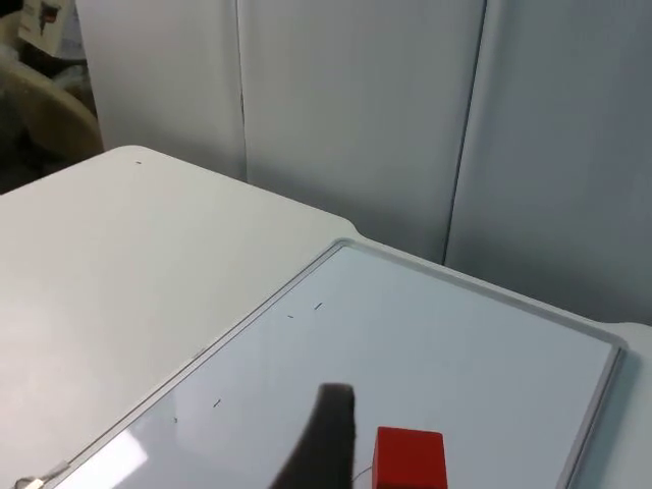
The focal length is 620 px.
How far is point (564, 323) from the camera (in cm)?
74.2
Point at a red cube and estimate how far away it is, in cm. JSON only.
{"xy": [409, 455], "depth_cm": 45.4}
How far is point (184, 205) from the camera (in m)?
0.968
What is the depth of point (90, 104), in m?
1.879
